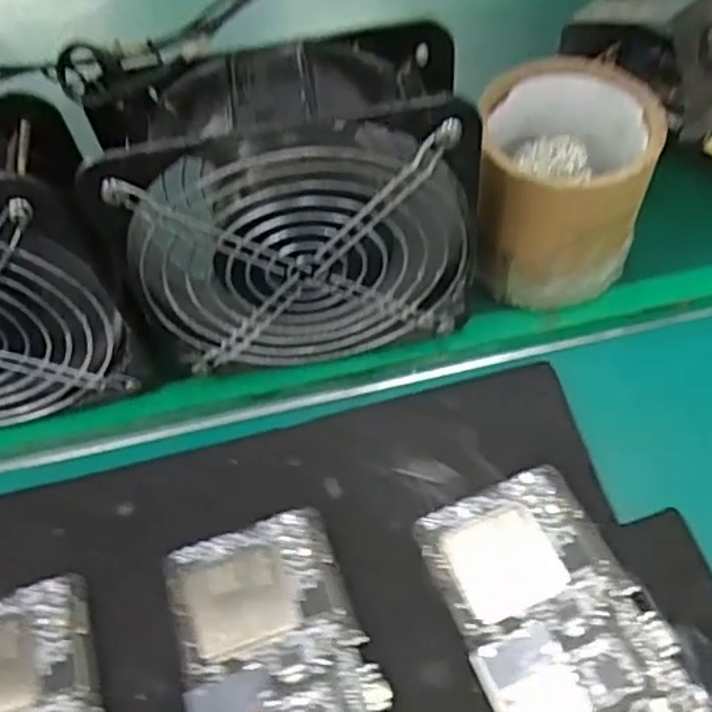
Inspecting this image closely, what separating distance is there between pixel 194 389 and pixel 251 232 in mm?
116

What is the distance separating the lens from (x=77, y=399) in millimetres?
372

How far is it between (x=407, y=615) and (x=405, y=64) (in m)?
0.227

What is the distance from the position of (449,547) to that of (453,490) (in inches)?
1.14

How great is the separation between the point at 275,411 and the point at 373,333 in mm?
70

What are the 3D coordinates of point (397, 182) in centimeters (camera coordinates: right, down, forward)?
(1.6, -6.6, 28.3)

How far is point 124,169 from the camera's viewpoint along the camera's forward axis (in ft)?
0.873

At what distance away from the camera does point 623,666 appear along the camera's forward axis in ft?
0.964

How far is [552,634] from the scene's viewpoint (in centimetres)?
30.3

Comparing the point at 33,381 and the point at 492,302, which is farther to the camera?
the point at 492,302

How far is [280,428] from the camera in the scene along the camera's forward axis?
1.257 feet

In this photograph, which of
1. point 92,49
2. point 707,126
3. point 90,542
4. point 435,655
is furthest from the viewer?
point 707,126

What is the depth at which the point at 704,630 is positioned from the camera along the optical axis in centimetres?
30.0

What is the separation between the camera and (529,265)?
0.365 meters

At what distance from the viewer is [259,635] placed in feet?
1.031

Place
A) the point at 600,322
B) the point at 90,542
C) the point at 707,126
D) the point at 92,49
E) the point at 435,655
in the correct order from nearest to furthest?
the point at 92,49
the point at 435,655
the point at 90,542
the point at 600,322
the point at 707,126

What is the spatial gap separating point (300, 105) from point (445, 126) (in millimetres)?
52

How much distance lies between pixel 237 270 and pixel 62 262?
0.225ft

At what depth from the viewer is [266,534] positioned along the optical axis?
33.8 cm

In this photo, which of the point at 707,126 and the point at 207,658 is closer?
the point at 207,658

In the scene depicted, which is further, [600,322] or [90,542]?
[600,322]

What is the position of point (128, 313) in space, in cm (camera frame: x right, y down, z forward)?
(-10.0, -1.9, 33.0)

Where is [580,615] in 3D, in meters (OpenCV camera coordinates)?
(0.092, 0.107, 0.307)
